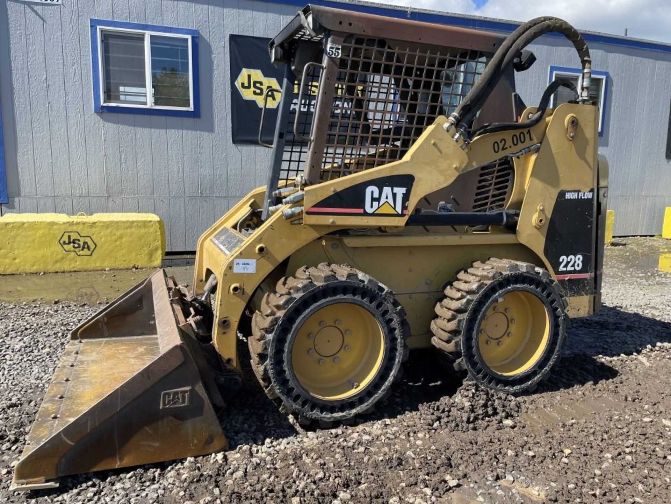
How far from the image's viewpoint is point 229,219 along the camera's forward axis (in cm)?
468

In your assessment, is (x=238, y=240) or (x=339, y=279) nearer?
(x=339, y=279)

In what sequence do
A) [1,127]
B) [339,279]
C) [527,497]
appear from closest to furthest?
1. [527,497]
2. [339,279]
3. [1,127]

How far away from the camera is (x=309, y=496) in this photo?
8.56 feet

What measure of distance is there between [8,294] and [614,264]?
9.34 metres

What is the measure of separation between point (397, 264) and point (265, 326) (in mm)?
1067

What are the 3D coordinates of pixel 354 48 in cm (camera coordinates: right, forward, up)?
(12, 340, 130)

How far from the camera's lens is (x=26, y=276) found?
23.7 ft

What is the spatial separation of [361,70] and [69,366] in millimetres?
2712

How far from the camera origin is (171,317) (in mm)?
3373

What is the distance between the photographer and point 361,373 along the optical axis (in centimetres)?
342

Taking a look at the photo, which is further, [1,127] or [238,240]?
[1,127]

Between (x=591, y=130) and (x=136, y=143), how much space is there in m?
6.78

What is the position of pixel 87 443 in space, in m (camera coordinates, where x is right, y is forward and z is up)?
(-1.23, 2.64, -0.95)

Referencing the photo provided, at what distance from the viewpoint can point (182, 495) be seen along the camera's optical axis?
261cm

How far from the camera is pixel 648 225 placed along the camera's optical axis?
1233 cm

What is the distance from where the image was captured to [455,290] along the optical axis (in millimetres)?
3600

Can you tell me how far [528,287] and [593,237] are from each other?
0.98 m

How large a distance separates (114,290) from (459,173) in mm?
4923

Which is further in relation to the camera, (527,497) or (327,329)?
(327,329)

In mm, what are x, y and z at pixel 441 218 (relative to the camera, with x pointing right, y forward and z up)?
(743, 3721, 235)

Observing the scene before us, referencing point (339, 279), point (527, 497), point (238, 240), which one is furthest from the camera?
point (238, 240)

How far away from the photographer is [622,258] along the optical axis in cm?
996
